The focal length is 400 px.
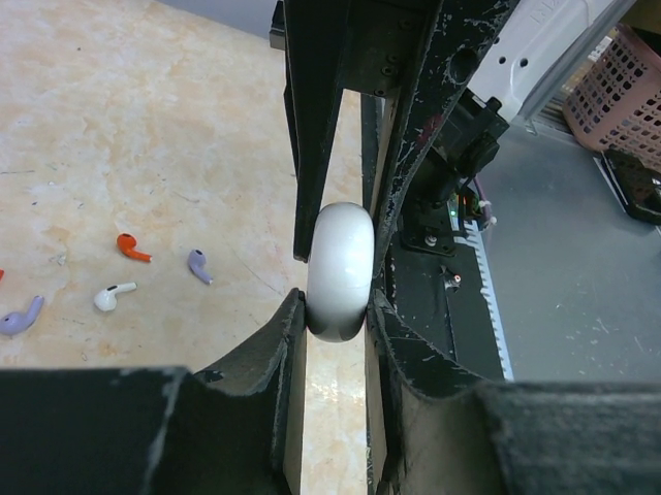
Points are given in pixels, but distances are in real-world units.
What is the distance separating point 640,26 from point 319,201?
787mm

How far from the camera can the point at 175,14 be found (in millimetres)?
573

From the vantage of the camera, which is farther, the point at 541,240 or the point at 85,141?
the point at 541,240

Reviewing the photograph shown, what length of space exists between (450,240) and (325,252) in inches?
15.07

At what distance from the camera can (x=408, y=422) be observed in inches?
2.49

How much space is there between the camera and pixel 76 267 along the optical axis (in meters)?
0.322

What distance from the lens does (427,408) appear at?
0.171 feet

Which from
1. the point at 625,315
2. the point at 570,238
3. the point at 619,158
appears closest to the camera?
the point at 625,315

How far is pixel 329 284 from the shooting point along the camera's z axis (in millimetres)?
122

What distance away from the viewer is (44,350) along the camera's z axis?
0.281 meters

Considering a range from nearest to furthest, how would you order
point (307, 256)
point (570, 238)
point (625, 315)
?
point (307, 256)
point (625, 315)
point (570, 238)

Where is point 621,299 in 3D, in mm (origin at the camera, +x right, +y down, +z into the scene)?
(382, 69, 534)

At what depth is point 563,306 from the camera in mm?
488

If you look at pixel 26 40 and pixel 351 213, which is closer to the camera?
pixel 351 213

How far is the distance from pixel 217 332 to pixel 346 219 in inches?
9.44

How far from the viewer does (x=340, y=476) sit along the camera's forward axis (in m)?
0.300

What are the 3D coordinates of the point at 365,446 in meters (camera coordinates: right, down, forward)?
(0.023, 0.158, 0.319)

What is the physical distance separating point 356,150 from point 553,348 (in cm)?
33.3

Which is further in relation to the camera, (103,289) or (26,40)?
(26,40)

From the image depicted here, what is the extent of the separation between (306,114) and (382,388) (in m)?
0.083

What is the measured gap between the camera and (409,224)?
472 millimetres

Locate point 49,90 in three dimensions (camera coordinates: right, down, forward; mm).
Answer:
(-299, -165, 416)
